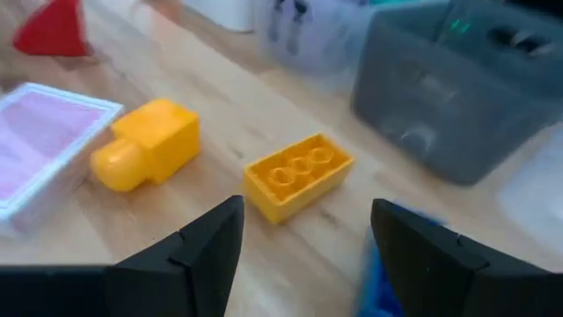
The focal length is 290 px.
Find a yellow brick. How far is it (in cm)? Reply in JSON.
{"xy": [299, 174], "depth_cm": 16.6}
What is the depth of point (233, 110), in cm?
23.4
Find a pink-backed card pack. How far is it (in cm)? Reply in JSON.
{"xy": [48, 140], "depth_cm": 15.8}
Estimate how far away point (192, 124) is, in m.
0.172
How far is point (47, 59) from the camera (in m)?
0.242
